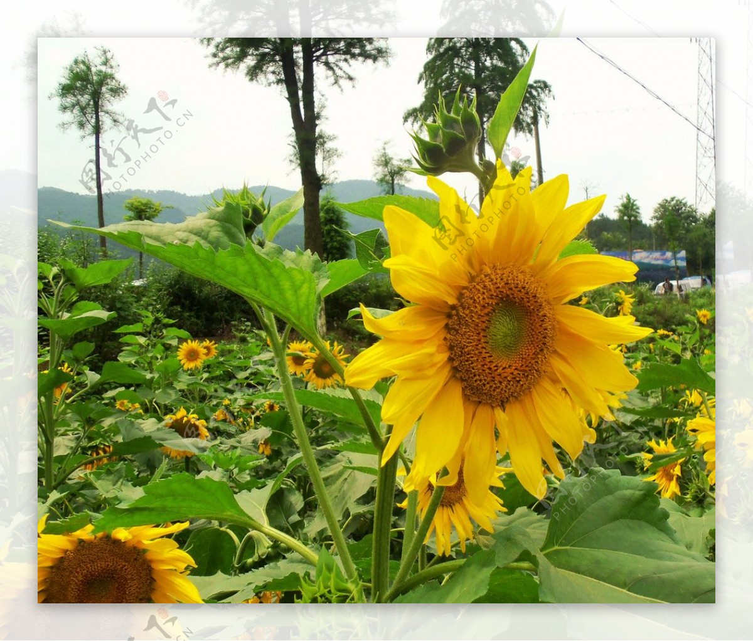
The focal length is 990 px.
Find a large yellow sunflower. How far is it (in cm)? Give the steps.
Position in the image: (496, 332)
Edges: (472, 497), (520, 172)
Size in the image = sqrt((520 - 472)^2 + (497 - 172)^2) = 329 px
Real size ≈ 24.0 cm
Distance = focal length * real size / size in the image = 990 * 24.0 / 329 = 72.2 cm
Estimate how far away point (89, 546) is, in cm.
90.5
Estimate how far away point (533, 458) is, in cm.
71.9
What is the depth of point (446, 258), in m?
0.71
